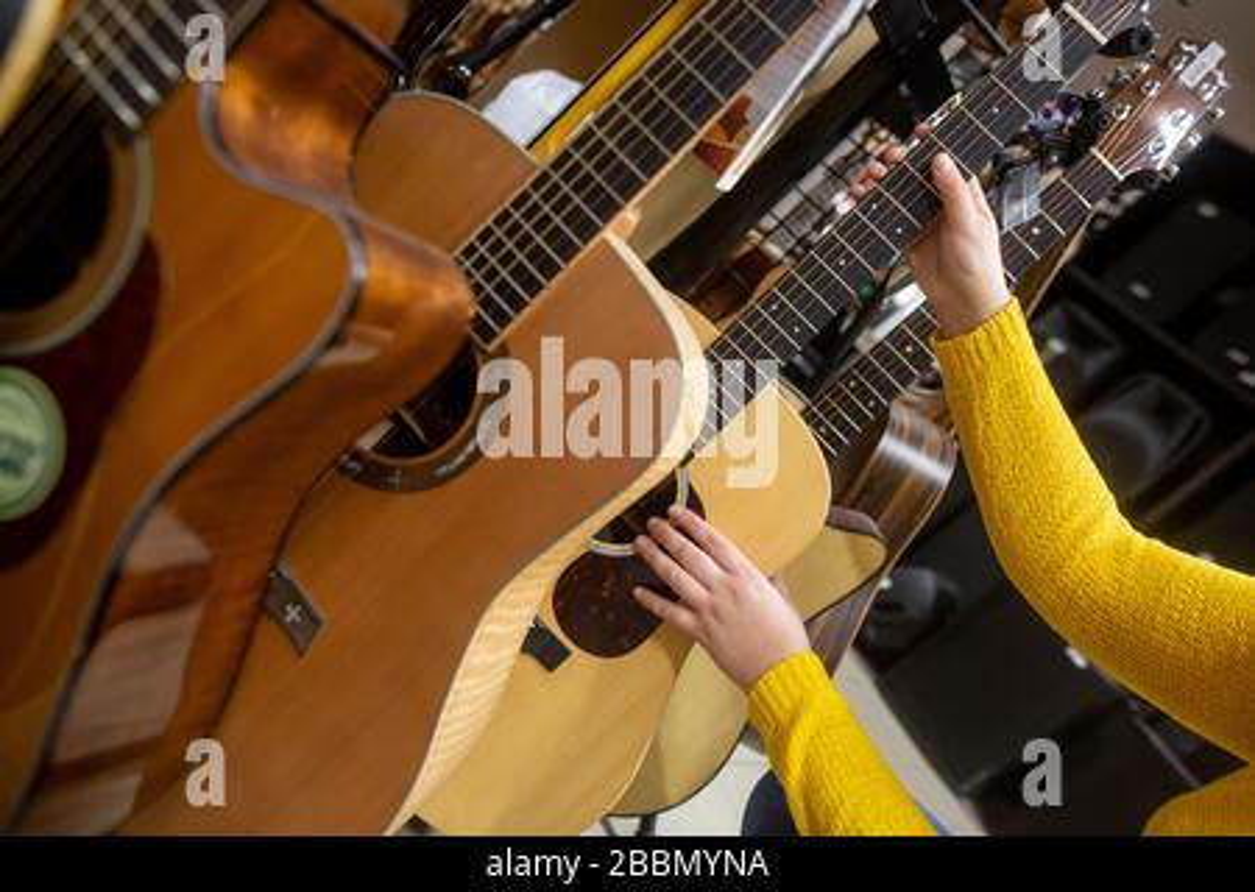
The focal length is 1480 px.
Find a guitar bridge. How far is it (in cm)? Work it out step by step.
Pixel: (291, 609)
Opposite edges: (271, 570), (310, 645)
Apparent size = √((310 - 271)² + (645 - 570)²) = 85 px
Physical size ≈ 6.4 cm
Distance = focal length × physical size / apparent size = 1480 × 6.4 / 85 = 111.4 cm
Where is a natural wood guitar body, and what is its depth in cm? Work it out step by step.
Pixel: (439, 539)
Opposite edges: (316, 829), (528, 160)
Apparent size = √((528 - 316)² + (829 - 160)²) = 702 px
Physical size ≈ 52.8 cm
Distance = focal length × physical size / apparent size = 1480 × 52.8 / 702 = 111.3 cm
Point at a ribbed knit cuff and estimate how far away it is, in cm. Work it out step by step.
Pixel: (985, 347)
Opposite edges: (944, 369), (1027, 324)
Apparent size = √((1027 - 944)² + (369 - 324)²) = 94 px
Physical size ≈ 7.6 cm
Distance = focal length × physical size / apparent size = 1480 × 7.6 / 94 = 119.7 cm
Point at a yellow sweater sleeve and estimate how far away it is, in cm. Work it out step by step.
Pixel: (826, 756)
Opposite edges: (768, 673), (882, 834)
Apparent size = √((882 - 768)² + (834 - 673)²) = 197 px
Physical size ≈ 15.7 cm
Distance = focal length × physical size / apparent size = 1480 × 15.7 / 197 = 117.9 cm
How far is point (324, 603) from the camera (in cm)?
112.4
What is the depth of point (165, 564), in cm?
99.4
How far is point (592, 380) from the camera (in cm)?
109.1
